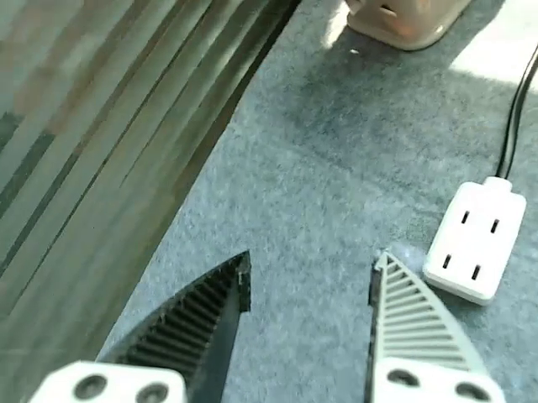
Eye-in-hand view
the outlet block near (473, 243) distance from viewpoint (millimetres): 169
